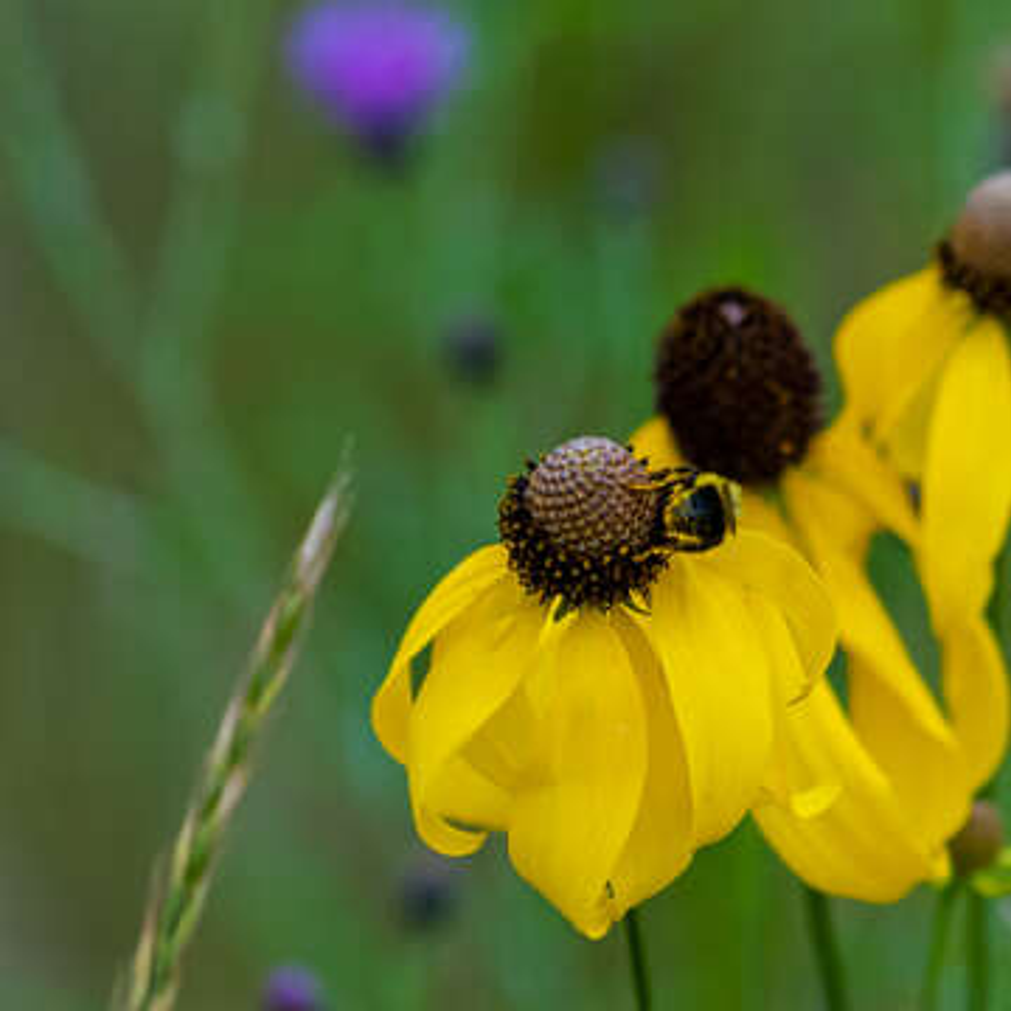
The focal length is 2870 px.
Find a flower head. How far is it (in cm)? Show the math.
Pixel: (829, 523)
Opposite edges: (723, 287), (925, 877)
Apparent size = √((925 − 723)² + (877 − 287)²) = 624 px
Physical size ≈ 5.9 cm
Distance from the camera = focal length × physical size ÷ apparent size = 2870 × 5.9 ÷ 624 = 27.1 cm
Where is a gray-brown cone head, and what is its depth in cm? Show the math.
Pixel: (591, 523)
Opposite edges: (506, 546), (695, 484)
Apparent size = √((695 − 506)² + (546 − 484)²) = 199 px
Physical size ≈ 1.7 cm
Distance from the camera = focal length × physical size ÷ apparent size = 2870 × 1.7 ÷ 199 = 24.5 cm
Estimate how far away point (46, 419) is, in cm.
63.5
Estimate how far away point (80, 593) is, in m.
0.62
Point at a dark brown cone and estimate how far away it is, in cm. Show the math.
Pixel: (737, 386)
Opposite edges: (706, 293), (770, 481)
Apparent size = √((770 − 706)² + (481 − 293)²) = 199 px
Physical size ≈ 2.0 cm
Distance from the camera = focal length × physical size ÷ apparent size = 2870 × 2.0 ÷ 199 = 28.8 cm
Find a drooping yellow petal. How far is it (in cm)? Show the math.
Pixel: (585, 779)
Opposite edges: (568, 919), (605, 616)
Apparent size = √((605 − 568)² + (919 − 616)²) = 305 px
Physical size ≈ 2.5 cm
Distance from the camera = focal length × physical size ÷ apparent size = 2870 × 2.5 ÷ 305 = 23.5 cm
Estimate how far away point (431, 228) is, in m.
0.54
